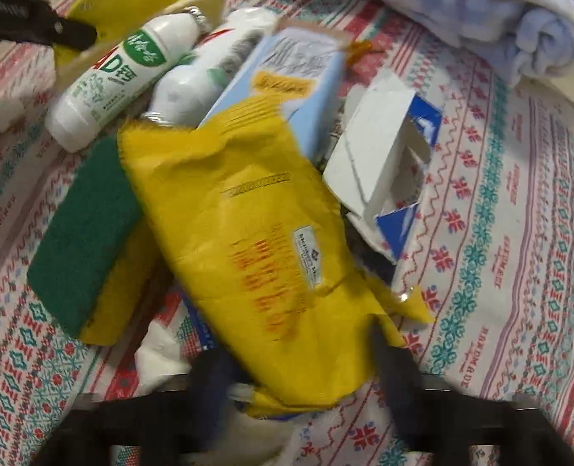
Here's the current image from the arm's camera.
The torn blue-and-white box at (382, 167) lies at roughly 127 millimetres from the camera.
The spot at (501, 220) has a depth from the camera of 188 millimetres.
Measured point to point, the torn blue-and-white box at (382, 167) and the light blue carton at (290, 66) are 68 millimetres apart.
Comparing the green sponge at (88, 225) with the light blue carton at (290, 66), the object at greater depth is the light blue carton.
